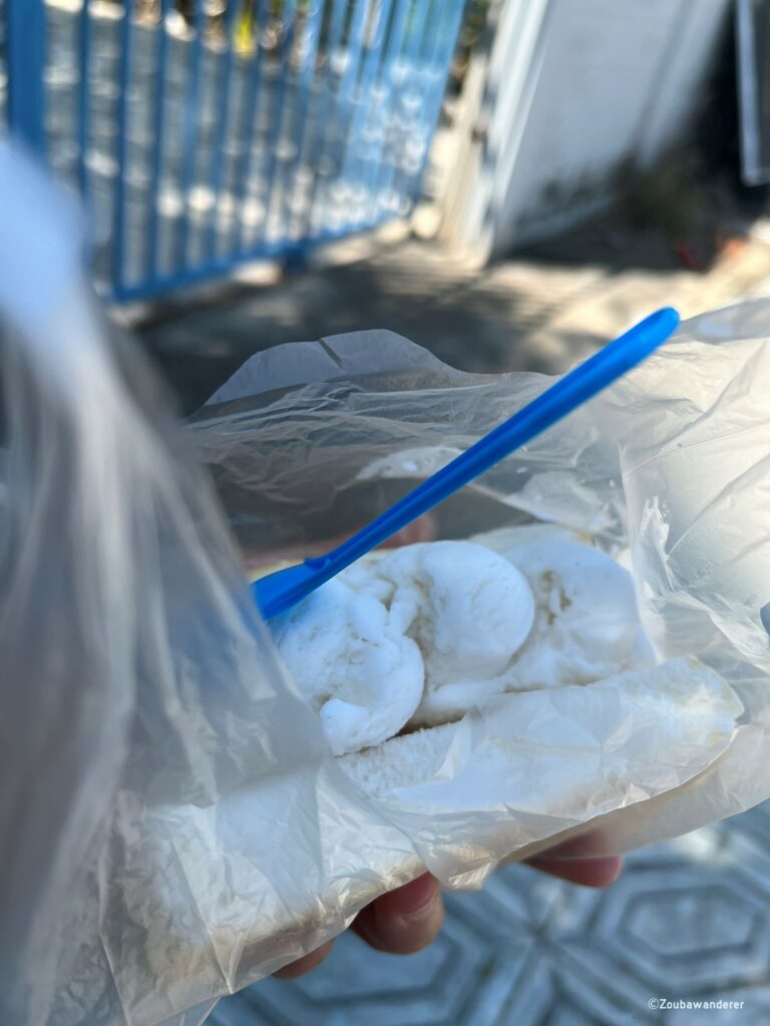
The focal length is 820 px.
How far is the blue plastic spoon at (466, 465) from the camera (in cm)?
15.3
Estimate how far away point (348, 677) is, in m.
0.193
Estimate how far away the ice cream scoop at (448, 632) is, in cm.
20.9
